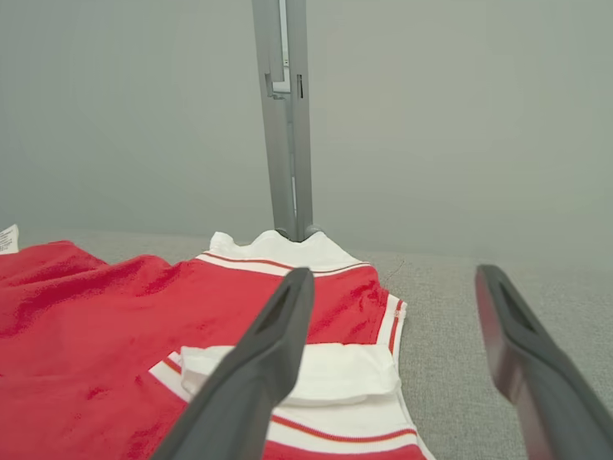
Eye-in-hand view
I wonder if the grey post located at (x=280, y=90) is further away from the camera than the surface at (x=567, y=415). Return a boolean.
true

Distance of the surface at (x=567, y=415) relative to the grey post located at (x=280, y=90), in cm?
The actual distance between the grey post located at (x=280, y=90) and the surface at (x=567, y=415) is close to 61.1 cm.

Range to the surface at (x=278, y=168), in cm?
The camera sees the surface at (x=278, y=168) at a depth of 66.9 cm.

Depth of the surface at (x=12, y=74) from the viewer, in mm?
The surface at (x=12, y=74) has a depth from the camera of 688 mm.

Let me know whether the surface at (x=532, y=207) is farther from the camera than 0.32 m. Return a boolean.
true

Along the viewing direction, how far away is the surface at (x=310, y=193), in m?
The distance from the camera to the surface at (x=310, y=193) is 0.693 m.

